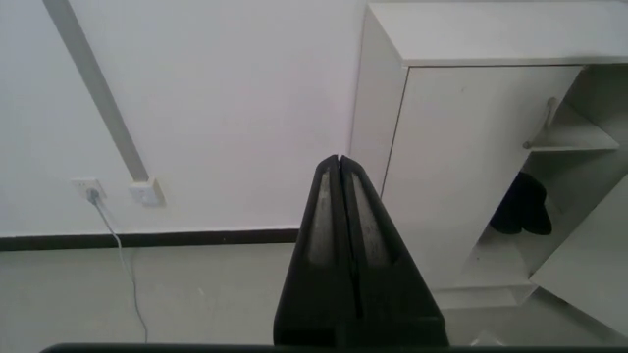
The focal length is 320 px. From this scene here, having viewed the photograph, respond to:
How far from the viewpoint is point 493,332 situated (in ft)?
2.887

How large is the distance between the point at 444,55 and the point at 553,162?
1.897 ft

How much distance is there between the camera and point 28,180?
83.1 cm

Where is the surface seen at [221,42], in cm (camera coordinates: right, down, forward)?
(-17.4, -26.5, 61.5)

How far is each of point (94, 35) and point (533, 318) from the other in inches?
50.07

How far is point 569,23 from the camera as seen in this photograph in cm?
46.6

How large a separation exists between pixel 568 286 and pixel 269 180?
0.779 m

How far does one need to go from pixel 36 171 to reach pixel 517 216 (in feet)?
3.827

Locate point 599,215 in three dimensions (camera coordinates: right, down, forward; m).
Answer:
(0.568, 0.069, 0.629)

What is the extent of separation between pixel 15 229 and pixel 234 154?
0.745 m

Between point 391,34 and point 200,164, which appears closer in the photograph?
point 391,34

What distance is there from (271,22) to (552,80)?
46.0cm

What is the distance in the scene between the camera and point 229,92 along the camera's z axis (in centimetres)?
68.5

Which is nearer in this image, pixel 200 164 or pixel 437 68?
pixel 437 68

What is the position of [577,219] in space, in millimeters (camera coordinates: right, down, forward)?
(575, 84, 689)

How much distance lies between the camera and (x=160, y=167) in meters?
0.814

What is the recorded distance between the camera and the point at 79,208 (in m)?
0.905

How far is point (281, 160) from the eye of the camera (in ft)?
2.690

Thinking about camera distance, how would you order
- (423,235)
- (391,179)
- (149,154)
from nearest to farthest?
(391,179), (423,235), (149,154)

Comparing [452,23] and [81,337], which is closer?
[452,23]

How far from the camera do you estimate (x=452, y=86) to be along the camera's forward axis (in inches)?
15.76

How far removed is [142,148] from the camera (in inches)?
30.34

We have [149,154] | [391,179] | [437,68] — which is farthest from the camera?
[149,154]
